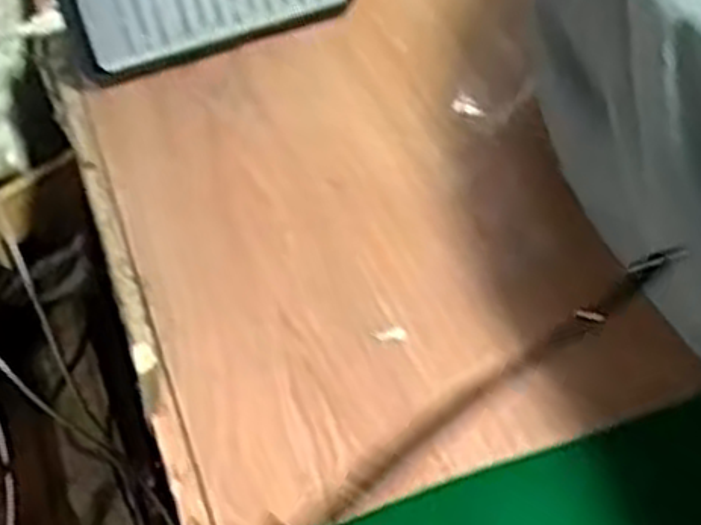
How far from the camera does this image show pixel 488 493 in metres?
0.421

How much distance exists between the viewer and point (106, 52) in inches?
25.34

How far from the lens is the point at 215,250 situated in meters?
0.546

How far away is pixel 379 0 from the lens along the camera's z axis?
69.6 cm

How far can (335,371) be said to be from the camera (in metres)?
0.490

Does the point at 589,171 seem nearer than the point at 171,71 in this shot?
Yes

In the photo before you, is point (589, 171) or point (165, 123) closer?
point (589, 171)

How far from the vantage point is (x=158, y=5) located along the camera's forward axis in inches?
25.64

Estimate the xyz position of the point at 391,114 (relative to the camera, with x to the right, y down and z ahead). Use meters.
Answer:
(0.023, -0.082, 0.632)

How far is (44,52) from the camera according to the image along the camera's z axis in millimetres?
692

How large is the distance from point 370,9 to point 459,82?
7.3 cm

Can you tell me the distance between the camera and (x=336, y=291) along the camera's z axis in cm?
51.7

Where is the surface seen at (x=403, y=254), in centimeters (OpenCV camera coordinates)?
(2.5, -0.4, 53.4)

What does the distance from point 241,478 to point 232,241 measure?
136mm

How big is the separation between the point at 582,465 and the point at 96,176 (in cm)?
29.4

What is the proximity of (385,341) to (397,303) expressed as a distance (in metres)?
0.024

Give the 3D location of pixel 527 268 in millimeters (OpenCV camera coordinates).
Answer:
(83, 3, 531)

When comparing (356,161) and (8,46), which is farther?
(8,46)

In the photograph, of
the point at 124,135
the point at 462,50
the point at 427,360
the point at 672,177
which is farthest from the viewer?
the point at 462,50

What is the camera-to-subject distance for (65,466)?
35.95 inches

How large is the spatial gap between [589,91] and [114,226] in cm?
23.7

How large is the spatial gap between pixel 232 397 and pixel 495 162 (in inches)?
8.02

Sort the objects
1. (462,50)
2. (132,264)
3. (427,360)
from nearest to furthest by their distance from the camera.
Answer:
(427,360), (132,264), (462,50)
